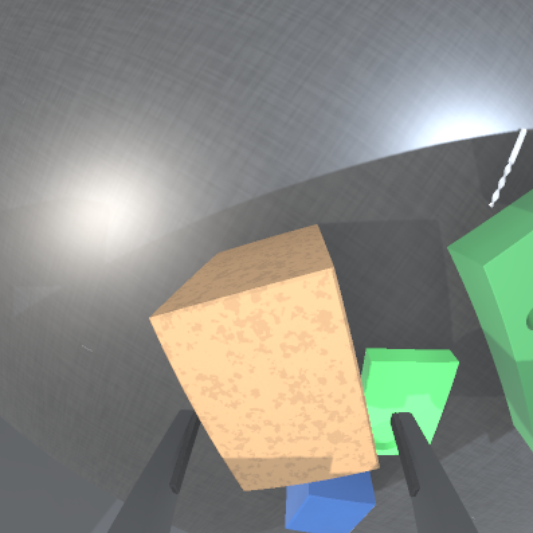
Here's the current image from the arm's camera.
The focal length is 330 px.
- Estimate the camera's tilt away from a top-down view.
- 16 deg
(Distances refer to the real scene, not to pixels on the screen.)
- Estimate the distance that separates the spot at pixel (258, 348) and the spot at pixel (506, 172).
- 0.147 metres
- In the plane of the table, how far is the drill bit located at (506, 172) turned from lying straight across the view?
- 67 deg
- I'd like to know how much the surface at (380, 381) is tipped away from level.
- 0 deg
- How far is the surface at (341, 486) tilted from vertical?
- 0 deg
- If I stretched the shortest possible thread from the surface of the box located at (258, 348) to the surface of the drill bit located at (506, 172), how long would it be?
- 0.087 metres
